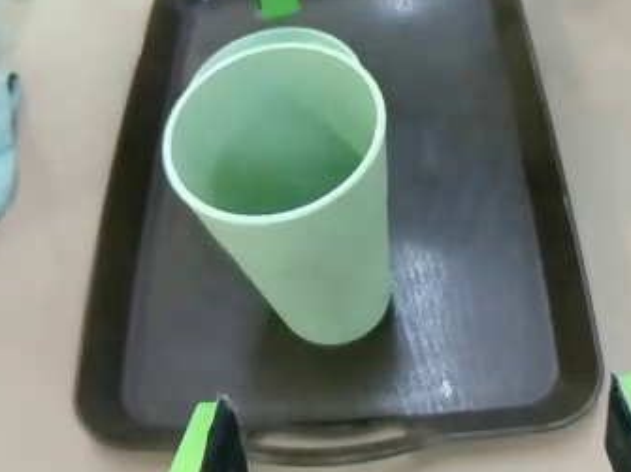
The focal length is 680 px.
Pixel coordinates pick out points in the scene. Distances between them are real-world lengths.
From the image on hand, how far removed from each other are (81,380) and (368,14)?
33.5 centimetres

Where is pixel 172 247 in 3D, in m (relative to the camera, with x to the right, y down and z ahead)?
(-0.092, 0.008, 0.432)

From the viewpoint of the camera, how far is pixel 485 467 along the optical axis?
0.34 m

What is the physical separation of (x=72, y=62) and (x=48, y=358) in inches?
10.25

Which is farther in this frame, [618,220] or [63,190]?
[63,190]

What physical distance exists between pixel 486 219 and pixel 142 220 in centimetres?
22.2

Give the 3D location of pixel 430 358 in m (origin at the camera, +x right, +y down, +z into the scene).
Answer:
(0.062, 0.068, 0.370)

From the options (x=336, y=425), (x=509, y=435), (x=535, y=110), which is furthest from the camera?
(x=535, y=110)

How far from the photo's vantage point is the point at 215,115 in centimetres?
29.0

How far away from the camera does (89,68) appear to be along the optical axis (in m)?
0.54

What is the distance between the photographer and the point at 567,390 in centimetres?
34.0

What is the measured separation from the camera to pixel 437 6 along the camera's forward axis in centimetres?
49.9

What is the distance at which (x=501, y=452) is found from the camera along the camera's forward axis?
0.34m

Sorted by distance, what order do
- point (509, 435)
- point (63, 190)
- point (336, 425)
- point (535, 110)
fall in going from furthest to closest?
point (63, 190)
point (535, 110)
point (336, 425)
point (509, 435)

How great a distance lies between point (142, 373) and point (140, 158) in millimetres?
150

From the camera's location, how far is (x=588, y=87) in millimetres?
445

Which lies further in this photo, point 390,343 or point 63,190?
point 63,190

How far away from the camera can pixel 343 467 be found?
351mm

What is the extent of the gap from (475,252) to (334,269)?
0.452ft

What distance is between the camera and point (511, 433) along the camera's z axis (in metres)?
0.32

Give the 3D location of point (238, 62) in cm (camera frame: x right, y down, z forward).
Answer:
(-3.3, -7.2, 28.2)

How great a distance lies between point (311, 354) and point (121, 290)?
0.413 feet

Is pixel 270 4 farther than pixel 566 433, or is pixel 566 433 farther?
pixel 270 4
